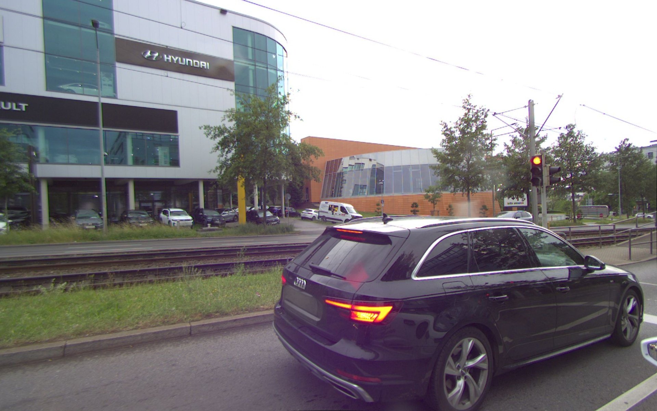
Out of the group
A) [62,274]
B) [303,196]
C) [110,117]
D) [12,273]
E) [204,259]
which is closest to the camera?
[62,274]

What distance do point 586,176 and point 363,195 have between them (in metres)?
31.2

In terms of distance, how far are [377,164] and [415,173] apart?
1809cm

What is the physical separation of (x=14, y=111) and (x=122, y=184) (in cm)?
1276

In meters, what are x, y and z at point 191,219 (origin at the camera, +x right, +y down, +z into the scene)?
(-11.72, 0.89, 28.22)

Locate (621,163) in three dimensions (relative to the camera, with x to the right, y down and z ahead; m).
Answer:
(50.39, -7.44, 58.35)

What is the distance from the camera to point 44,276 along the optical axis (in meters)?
7.19

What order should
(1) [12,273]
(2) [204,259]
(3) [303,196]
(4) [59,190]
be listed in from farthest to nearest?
(3) [303,196] → (4) [59,190] → (2) [204,259] → (1) [12,273]

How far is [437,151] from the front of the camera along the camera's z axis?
39111 millimetres

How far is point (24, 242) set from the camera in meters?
17.7

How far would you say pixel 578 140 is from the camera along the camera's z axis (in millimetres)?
48788

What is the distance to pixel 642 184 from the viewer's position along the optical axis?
210 ft

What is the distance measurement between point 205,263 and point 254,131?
668 inches

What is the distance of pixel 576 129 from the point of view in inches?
1946

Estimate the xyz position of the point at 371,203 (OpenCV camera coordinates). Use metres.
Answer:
(6.75, -0.65, 55.74)

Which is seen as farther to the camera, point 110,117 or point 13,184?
point 110,117

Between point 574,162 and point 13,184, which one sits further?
point 574,162

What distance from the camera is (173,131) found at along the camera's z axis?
104ft

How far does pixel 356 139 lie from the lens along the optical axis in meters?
71.2

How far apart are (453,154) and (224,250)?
108ft

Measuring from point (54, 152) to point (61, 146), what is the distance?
68 cm

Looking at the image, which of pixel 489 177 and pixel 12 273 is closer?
pixel 12 273

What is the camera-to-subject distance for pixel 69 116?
27475 mm
